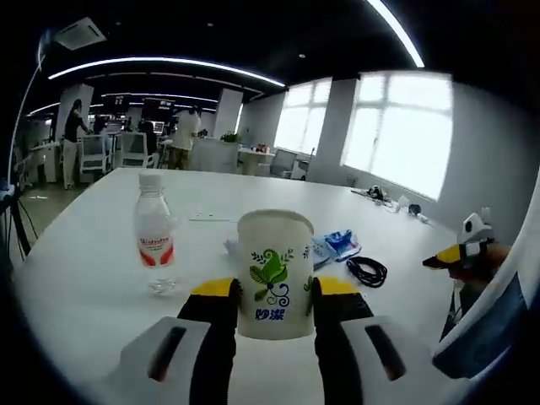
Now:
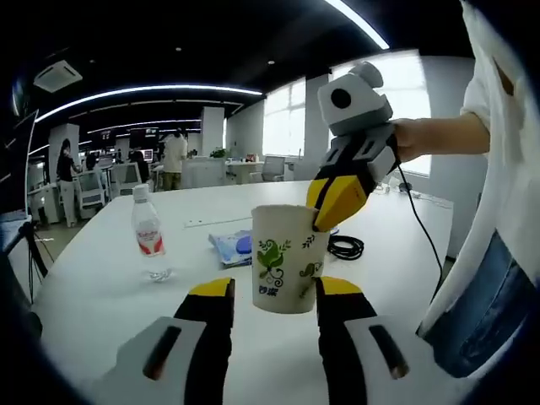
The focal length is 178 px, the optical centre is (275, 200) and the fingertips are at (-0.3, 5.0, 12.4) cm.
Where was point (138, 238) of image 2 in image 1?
[141, 244]
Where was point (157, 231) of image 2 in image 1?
[167, 238]
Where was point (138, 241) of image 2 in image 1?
[140, 248]
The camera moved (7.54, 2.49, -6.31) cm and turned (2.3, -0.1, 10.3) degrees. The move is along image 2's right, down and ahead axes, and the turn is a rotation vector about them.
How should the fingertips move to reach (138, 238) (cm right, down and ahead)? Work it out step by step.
Match in image 1: (141, 244)
Lens distortion: too large to triangulate
Estimated depth ≈ 22.4 cm
Right of the camera ≈ -22.5 cm
Down from the camera ≈ 6.2 cm
From the fingertips = (right, down, depth) − fingertips = (-22.5, 6.2, 22.4) − (-0.3, 5.0, 12.4) = (-22.2, 1.2, 10.0) cm
Is that point where the fingertips would close? no
